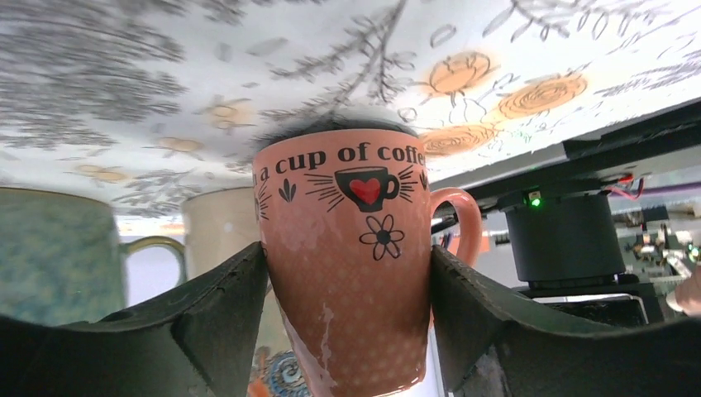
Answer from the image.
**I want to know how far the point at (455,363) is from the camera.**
4.1 in

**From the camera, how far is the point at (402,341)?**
4.6 in

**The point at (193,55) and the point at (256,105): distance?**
1.1 in

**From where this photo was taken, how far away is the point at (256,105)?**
4.0 in

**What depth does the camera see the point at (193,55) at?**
3.0 in

